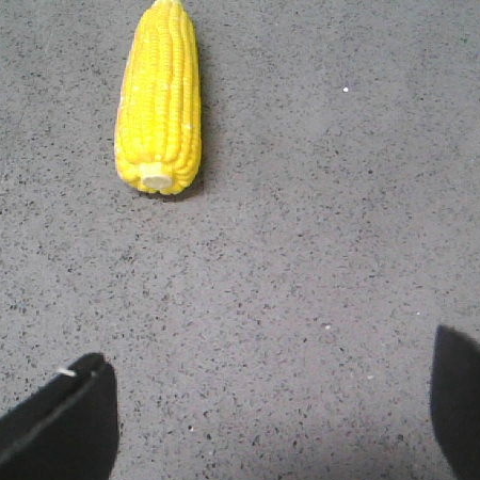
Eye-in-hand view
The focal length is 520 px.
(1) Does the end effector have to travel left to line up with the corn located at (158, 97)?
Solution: Yep.
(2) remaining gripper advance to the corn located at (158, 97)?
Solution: 0.229 m.
